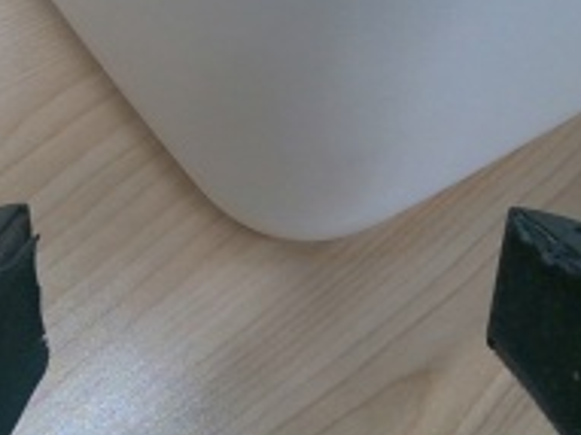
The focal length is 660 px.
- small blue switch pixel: Small blue switch not visible.
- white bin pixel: (342, 44)
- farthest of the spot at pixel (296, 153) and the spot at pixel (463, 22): The spot at pixel (296, 153).
